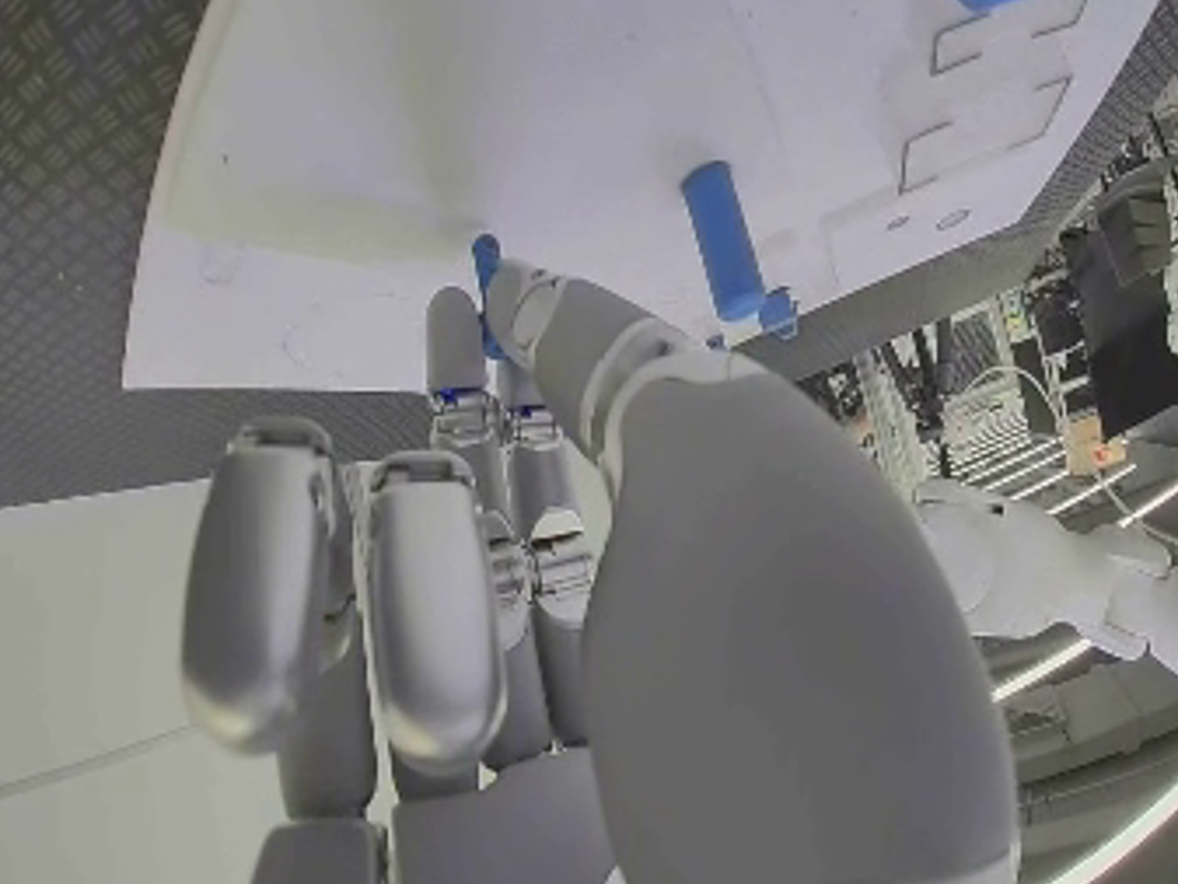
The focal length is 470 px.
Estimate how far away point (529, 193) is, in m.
0.13
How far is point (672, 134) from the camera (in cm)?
12.5
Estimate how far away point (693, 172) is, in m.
0.14
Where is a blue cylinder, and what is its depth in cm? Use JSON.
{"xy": [718, 218], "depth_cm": 13.6}
